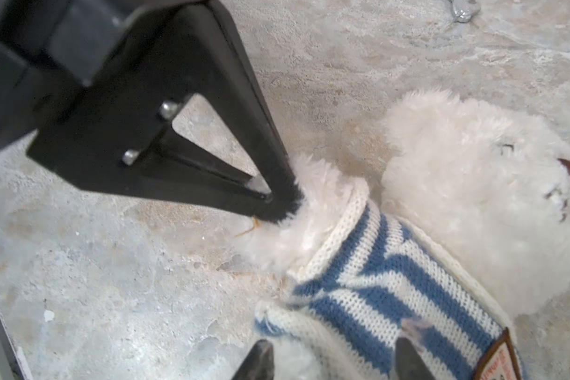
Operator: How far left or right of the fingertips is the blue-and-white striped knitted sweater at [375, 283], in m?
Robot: right: 0.022
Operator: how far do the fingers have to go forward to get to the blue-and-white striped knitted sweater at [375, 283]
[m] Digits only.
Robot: 0.035
